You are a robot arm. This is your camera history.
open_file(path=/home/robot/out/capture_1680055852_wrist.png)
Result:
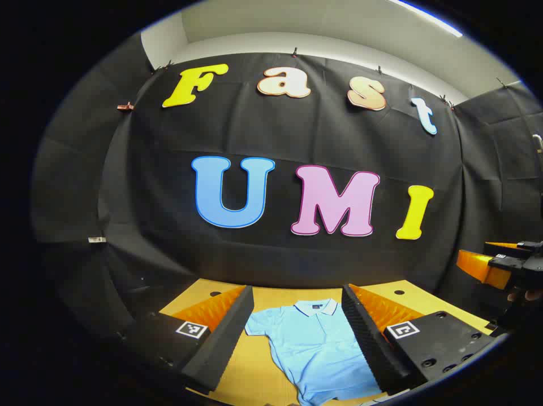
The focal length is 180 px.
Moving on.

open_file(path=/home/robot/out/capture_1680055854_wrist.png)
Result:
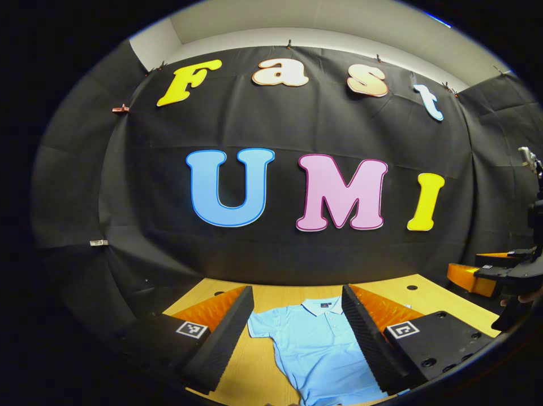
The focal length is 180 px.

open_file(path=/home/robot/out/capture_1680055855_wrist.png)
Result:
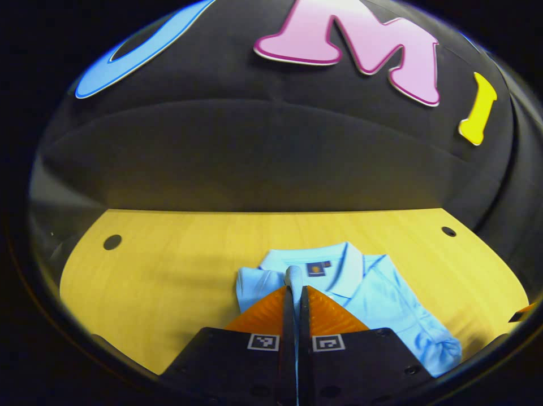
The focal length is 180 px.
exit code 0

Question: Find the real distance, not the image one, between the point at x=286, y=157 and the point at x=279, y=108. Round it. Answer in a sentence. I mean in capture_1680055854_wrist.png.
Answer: From the point at x=286, y=157 to the point at x=279, y=108 it is 23 cm.

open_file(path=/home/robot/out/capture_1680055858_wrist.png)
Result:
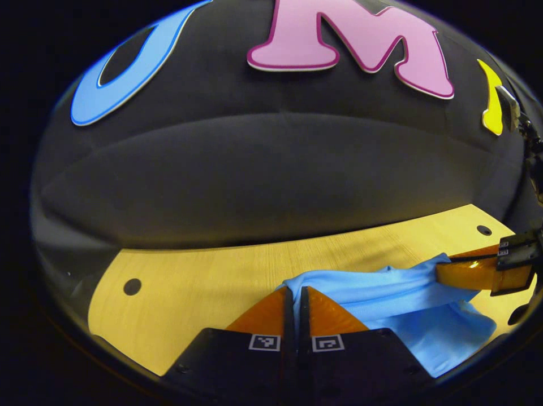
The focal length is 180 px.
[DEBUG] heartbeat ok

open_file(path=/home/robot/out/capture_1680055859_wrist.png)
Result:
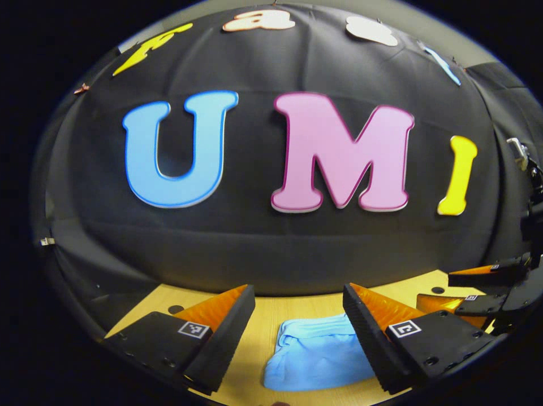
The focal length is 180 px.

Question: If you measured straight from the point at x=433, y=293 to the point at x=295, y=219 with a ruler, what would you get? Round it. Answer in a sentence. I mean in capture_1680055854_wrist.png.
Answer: The point at x=433, y=293 and the point at x=295, y=219 are 72 cm apart.

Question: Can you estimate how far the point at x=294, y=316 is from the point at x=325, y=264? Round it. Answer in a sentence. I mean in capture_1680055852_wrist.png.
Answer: Measured point to point, the point at x=325, y=264 and the point at x=294, y=316 are 29 cm apart.

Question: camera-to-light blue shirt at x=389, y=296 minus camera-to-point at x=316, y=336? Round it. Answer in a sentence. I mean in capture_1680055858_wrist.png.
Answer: Relative to the point at x=316, y=336, the light blue shirt at x=389, y=296 is further back by 8 cm.

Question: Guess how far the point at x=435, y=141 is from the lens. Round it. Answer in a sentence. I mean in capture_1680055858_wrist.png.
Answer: Relative to the camera, the point at x=435, y=141 sits at a depth of 19 cm.

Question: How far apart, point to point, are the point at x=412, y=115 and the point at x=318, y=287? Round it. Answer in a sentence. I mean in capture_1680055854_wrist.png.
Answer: The actual distance between the point at x=412, y=115 and the point at x=318, y=287 is close to 98 cm.

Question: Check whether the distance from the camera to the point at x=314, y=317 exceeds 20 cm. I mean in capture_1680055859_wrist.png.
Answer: yes

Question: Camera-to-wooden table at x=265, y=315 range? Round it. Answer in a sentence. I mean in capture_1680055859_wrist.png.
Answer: The camera's distance to the wooden table at x=265, y=315 comes out to 39 cm.

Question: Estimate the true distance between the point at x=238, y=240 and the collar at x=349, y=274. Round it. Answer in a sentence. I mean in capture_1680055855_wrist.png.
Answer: The estimated distance from the collar at x=349, y=274 to the point at x=238, y=240 is 19 cm.

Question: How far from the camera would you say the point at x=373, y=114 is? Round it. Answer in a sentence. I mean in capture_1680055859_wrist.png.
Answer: The camera is separated from the point at x=373, y=114 by 31 cm.

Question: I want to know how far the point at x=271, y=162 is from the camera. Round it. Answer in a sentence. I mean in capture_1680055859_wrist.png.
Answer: In camera coordinates, the point at x=271, y=162 has a depth of 34 cm.

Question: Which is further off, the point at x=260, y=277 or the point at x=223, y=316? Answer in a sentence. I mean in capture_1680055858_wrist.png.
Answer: Comparing how far the point at x=260, y=277 and the point at x=223, y=316 are from the camera, the farther is the point at x=260, y=277.

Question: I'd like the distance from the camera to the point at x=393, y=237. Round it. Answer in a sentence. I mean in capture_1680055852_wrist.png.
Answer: The camera's distance to the point at x=393, y=237 comes out to 67 cm.

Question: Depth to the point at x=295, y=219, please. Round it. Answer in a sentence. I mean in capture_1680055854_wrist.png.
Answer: The point at x=295, y=219 lies at roughly 64 cm from the camera.

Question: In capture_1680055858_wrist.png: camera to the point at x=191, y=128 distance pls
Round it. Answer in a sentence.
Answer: The distance between the lens and the point at x=191, y=128 is 19 cm.

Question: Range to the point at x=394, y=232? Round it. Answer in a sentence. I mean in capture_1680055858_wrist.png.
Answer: Looking through the camera, the point at x=394, y=232 is about 31 cm away.

